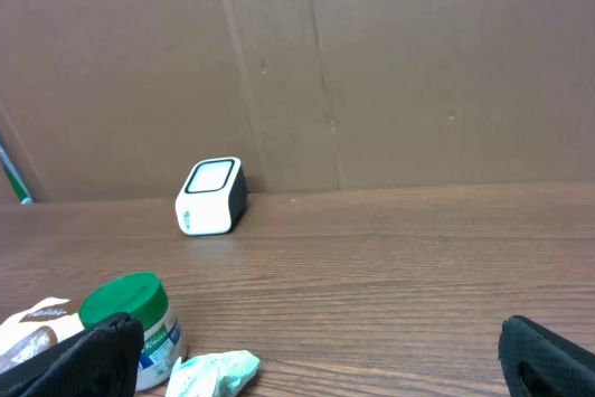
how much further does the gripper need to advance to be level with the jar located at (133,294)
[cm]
17.6 centimetres
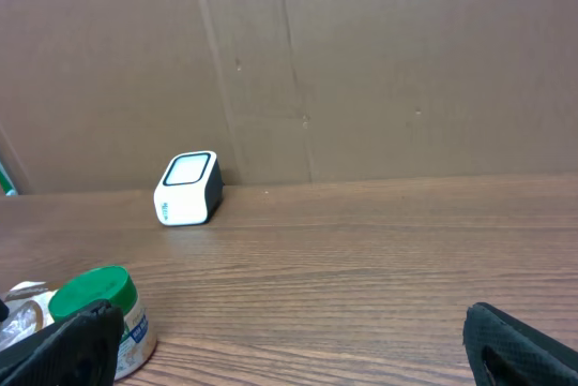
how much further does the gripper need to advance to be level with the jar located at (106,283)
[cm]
17.6 centimetres
